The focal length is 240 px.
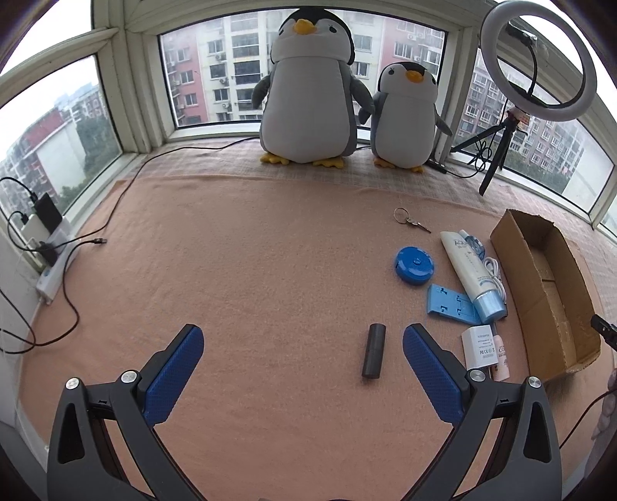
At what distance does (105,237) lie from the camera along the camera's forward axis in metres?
0.294

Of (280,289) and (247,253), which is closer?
(280,289)

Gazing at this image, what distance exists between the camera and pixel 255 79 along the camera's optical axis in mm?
441

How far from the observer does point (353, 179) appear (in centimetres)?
37.8

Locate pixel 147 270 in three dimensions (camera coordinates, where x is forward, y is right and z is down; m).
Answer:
(0.257, -0.201, 0.018)

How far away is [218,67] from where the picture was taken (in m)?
0.404

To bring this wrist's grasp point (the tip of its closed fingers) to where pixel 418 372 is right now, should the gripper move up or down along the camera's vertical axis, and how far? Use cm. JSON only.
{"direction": "down", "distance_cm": 1.7}

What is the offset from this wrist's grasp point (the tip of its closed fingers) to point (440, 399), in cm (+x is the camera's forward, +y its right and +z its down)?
(-6.4, 5.1, 1.9)

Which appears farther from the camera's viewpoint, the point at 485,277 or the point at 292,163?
the point at 292,163

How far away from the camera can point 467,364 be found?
7.19 inches

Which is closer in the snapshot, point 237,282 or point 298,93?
point 237,282

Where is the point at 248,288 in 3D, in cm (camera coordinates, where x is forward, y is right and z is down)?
(24.6, -5.9, 3.4)

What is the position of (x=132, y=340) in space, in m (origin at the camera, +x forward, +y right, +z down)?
(0.200, -0.189, 0.093)

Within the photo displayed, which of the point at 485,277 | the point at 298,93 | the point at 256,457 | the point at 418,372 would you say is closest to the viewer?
the point at 418,372

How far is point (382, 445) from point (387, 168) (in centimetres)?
42.9

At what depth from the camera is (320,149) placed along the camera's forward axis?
37.7 cm

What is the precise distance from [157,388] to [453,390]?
103 mm

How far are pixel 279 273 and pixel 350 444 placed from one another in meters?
0.188

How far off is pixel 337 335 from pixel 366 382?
0.054m

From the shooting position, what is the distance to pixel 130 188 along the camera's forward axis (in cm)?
37.5

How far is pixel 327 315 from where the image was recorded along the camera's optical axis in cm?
22.8

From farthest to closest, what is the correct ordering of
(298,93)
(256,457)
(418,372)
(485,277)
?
(298,93), (485,277), (256,457), (418,372)

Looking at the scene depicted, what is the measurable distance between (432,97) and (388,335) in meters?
0.383

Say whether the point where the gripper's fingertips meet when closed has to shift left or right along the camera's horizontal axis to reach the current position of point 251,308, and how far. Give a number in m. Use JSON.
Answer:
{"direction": "left", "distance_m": 0.053}

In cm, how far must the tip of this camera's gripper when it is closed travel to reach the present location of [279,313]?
10.4

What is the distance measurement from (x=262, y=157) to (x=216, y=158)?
106mm

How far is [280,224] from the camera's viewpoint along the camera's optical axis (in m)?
0.305
